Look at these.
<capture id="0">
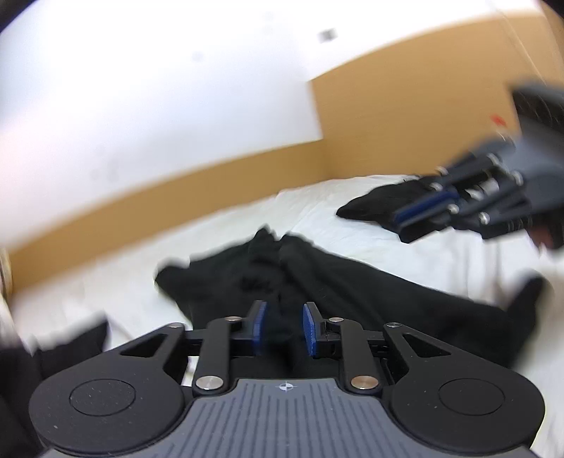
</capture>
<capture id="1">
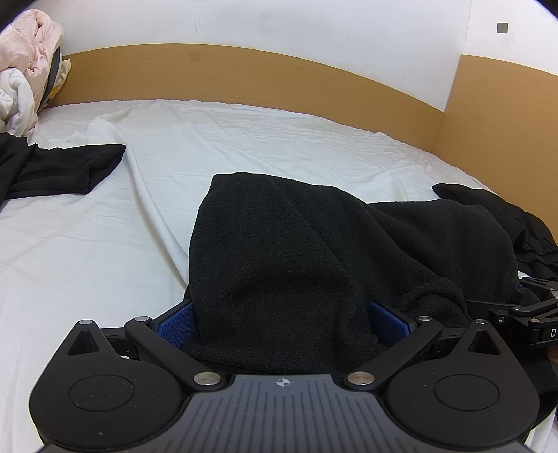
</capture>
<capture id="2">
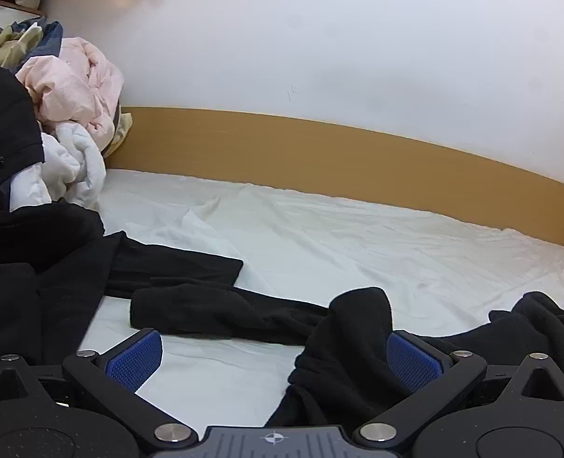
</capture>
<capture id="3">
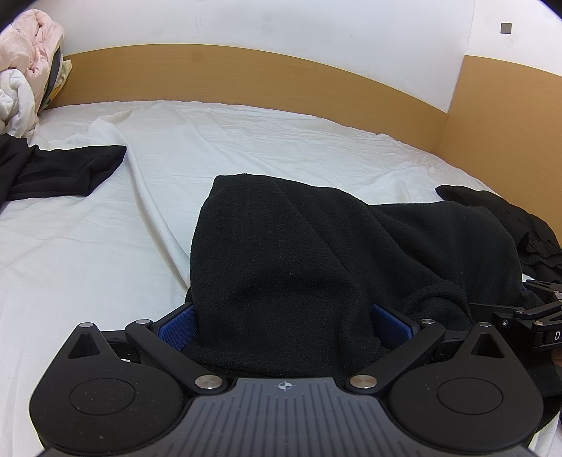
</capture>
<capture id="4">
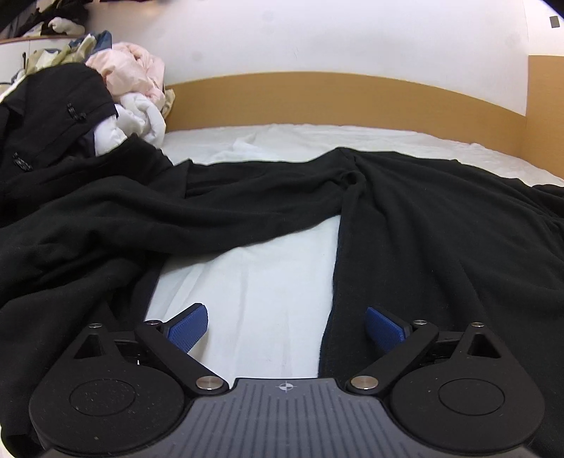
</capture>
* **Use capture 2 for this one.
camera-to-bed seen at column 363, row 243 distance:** 66.5 cm
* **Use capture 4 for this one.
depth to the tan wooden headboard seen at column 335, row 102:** 88.2 cm
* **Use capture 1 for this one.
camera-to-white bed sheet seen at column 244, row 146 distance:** 44.9 cm
